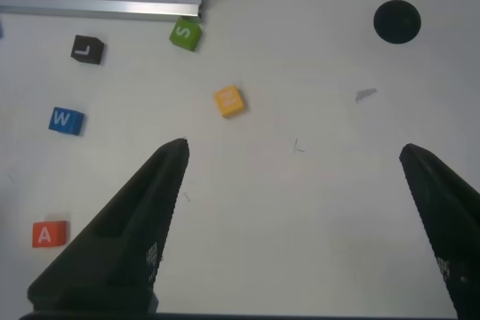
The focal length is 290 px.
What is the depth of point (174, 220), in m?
0.35
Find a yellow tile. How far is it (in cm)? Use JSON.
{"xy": [227, 97], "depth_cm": 34.4}
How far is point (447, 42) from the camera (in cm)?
35.7
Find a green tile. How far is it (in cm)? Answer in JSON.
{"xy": [186, 35], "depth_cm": 35.3}
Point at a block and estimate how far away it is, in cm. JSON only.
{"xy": [49, 230], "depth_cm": 33.7}
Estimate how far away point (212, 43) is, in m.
0.37
